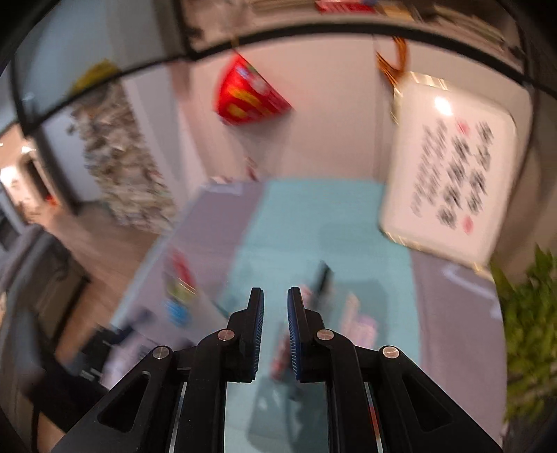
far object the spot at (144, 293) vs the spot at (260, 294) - The spot at (144, 293)
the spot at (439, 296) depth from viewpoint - 210 mm
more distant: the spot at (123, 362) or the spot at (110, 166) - The spot at (110, 166)
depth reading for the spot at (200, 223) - 387 mm
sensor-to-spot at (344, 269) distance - 270 mm
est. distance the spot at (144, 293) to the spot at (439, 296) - 428 mm
